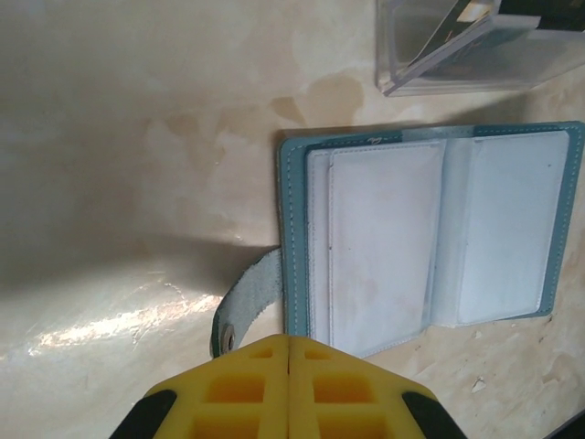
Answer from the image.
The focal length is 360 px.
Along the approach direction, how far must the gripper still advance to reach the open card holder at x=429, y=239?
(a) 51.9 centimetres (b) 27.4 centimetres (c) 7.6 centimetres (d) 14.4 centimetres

(c)

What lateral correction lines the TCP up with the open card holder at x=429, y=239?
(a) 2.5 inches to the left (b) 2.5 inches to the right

(b)

